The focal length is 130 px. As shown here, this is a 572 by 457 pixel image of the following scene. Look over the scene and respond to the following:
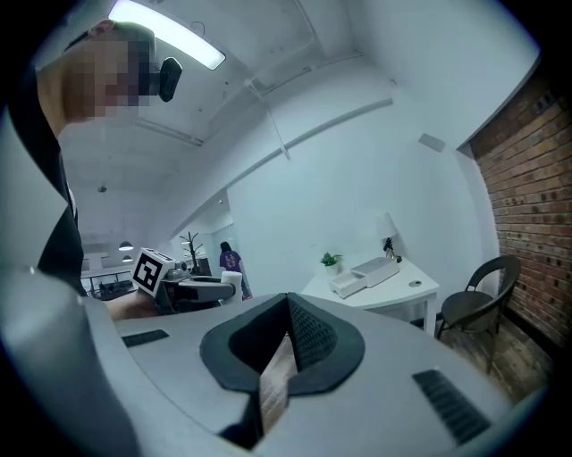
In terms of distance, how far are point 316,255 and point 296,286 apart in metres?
0.415

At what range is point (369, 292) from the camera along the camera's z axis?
0.619 meters

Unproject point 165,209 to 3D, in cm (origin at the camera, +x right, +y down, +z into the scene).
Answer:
(-352.8, -52.2, 309.5)

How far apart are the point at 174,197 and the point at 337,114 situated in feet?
12.187

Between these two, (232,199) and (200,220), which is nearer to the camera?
(232,199)

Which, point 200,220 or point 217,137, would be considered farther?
point 200,220

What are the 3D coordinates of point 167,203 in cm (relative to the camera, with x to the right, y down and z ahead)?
(-338.6, -68.4, 302.4)

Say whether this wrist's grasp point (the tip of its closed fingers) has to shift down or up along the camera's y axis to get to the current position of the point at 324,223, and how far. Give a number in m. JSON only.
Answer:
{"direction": "up", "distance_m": 0.088}

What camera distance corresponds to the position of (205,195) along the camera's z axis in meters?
2.025

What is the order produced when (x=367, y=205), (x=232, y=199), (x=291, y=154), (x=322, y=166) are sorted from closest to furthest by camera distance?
1. (x=367, y=205)
2. (x=322, y=166)
3. (x=291, y=154)
4. (x=232, y=199)

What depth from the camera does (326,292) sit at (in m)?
0.812

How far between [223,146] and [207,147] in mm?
539

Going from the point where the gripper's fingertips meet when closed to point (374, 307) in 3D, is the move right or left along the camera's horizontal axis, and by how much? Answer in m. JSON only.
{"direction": "right", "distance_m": 0.406}

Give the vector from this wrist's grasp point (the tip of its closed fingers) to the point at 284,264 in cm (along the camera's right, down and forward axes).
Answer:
(-3.1, 35.1, 131.9)

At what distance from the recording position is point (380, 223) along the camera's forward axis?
0.889 metres

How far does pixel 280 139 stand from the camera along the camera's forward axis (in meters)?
1.351

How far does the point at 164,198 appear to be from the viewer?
10.407 feet

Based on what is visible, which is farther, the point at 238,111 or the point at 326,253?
the point at 238,111

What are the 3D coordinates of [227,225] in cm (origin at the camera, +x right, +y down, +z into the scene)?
(-178.9, -5.8, 378.3)

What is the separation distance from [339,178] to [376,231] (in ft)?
1.864

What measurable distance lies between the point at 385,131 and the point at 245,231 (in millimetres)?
1873

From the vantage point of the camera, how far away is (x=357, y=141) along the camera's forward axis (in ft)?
3.446

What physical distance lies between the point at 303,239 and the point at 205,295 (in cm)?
116.8

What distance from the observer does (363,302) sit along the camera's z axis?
55.6cm

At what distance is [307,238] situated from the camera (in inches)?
51.28

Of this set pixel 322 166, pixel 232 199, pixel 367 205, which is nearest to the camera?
pixel 367 205

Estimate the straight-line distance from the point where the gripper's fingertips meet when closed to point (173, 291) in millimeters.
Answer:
213
